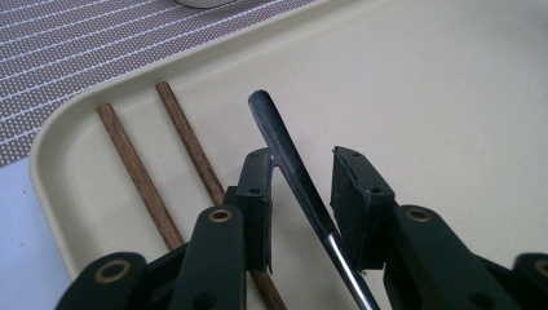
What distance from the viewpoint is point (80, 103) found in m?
0.127

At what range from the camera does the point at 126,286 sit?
52mm

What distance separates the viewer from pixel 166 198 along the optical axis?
0.121 metres

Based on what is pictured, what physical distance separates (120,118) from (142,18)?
0.077 metres

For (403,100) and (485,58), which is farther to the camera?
(485,58)

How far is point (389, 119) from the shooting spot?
0.157 m

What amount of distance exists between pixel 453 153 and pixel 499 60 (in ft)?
0.322

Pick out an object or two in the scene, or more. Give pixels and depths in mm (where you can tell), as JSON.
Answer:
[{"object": "chopsticks", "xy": [135, 175], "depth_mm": 121}, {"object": "dark handle", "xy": [284, 147]}]

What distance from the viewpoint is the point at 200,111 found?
144 mm

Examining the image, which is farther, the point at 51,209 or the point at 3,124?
the point at 3,124

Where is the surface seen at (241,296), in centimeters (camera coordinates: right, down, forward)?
(-0.6, 2.4, 4.8)

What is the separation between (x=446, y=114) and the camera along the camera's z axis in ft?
0.540

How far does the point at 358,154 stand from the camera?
0.093 m

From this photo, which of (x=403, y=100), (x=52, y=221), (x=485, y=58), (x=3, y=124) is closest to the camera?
(x=52, y=221)

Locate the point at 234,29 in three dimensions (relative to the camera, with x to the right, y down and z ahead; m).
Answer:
(-0.026, -0.081, 0.179)

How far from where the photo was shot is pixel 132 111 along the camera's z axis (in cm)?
13.9

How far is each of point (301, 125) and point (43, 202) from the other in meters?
0.114

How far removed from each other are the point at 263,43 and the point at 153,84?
0.223 feet
